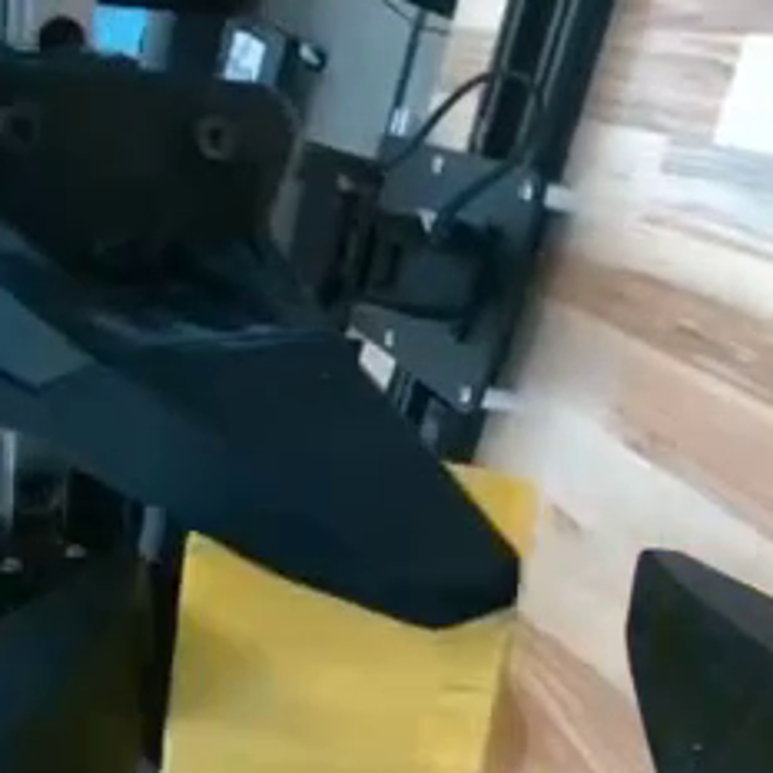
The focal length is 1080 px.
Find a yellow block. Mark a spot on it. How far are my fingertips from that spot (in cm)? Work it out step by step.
Where the fingertips would meet: pixel (398, 605), depth ≈ 10.9 cm
Yellow block: pixel (330, 695), depth ≈ 10.0 cm
Forward = object depth - fingertip depth = 10.0 - 10.9 = -0.9 cm
Right of the fingertips ≈ -0.7 cm
Down from the fingertips ≈ 0.7 cm
Distance = √(forward² + right² + down²) = √((-0.9)² + (-0.7)² + 0.7²) = 1.3 cm
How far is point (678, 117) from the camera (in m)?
0.467
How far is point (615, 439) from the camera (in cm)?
47.7
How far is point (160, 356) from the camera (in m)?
0.103
